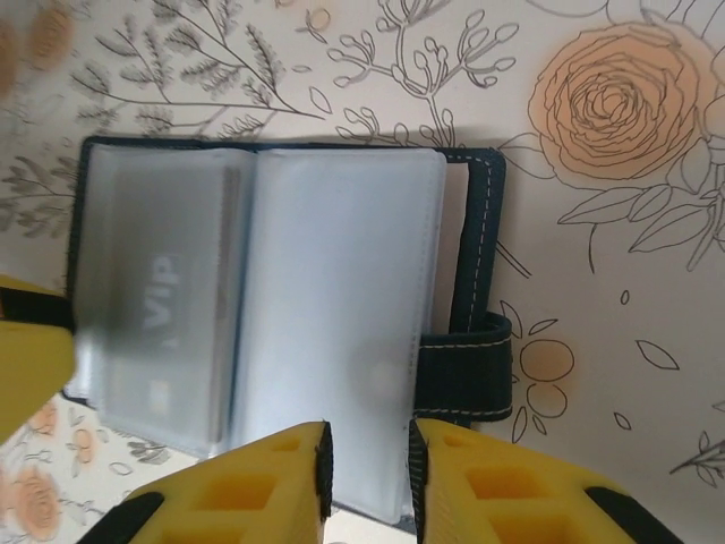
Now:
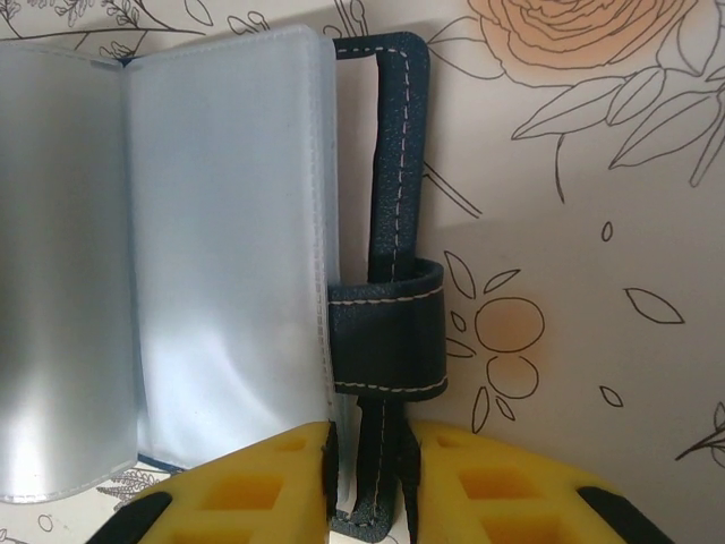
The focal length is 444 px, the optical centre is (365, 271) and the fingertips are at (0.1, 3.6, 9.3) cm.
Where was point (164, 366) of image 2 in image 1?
[261, 382]
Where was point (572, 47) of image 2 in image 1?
[606, 163]
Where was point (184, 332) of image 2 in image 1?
[282, 358]
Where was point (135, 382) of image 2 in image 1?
[231, 393]
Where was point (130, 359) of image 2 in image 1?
[229, 375]
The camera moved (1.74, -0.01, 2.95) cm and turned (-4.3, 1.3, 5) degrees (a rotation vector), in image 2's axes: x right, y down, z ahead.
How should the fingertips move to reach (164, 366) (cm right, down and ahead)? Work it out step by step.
Match in image 1: (261, 382)
Lens distortion: small
With the camera's turn undone = (261, 382) rotated by (4.3, -1.3, -5) degrees = (261, 357)
Shift in x = 261 - 164 = 97 px
Pixels from centre = 261 - 365 = -104 px
Depth = (focal length * move right - pixels from centre * move ahead) / shift = (444 * 1.74 - (-104) * 2.95) / 97 = (772.56 - (-306.8)) / 97 = 1079.36 / 97 = 11.1 cm
Right of the camera = (x - centre x) * depth / focal length = (164 - 365) * 11.1 / 444 = -5.0 cm
Down from the camera = (y - centre y) * depth / focal length = (366 - 271) * 11.1 / 444 = 2.4 cm
Offset = (right, down, depth) - fingertips = (-5.0, 2.4, 11.1) - (0.1, 3.6, 9.3) = (-5.1, -1.2, 1.8) cm
Would closing now pinch that exact spot? no
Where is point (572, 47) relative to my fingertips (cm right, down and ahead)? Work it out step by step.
Match in image 1: (606, 163)
Lens distortion: small
With the camera's turn undone = (606, 163) rotated by (4.3, -1.3, -5) degrees = (587, 108)
Shift in y = 108 - 47 = 61 px
Pixels from centre = 108 - 271 = -163 px
Depth = (focal length * move down - pixels from centre * move ahead) / shift = (444 * (-0.01) - (-163) * 2.95) / 61 = (-4.44 - (-480.85)) / 61 = 476.41 / 61 = 7.8 cm
Right of the camera = (x - centre x) * depth / focal length = (572 - 365) * 7.8 / 444 = 3.6 cm
Down from the camera = (y - centre y) * depth / focal length = (47 - 271) * 7.8 / 444 = -3.9 cm
Offset = (right, down, depth) - fingertips = (3.6, -3.9, 7.8) - (0.1, 3.6, 9.3) = (3.5, -7.5, -1.5) cm
Would closing now pinch that exact spot? no
